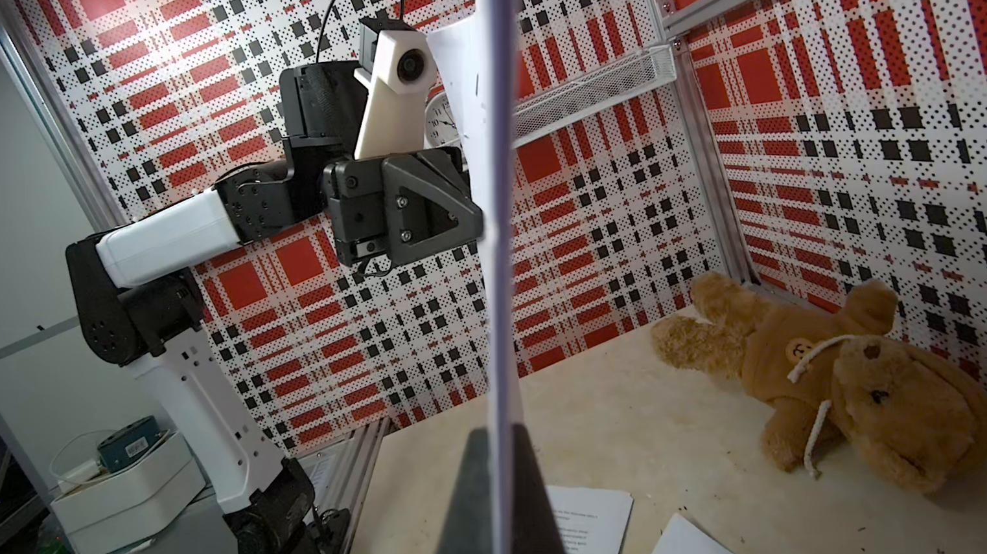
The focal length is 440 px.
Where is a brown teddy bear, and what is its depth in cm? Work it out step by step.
Position in the image: (847, 381)
Opposite edges: (763, 451), (894, 313)
Span in pixels = √((894 - 763)² + (451 - 313)²) = 190 px
Physical span ≈ 19.5 cm
Depth = focal length · physical span / span in pixels = 440 · 19.5 / 190 = 45.2 cm
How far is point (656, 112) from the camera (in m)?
0.797
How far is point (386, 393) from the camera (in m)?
0.856
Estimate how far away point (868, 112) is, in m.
0.476
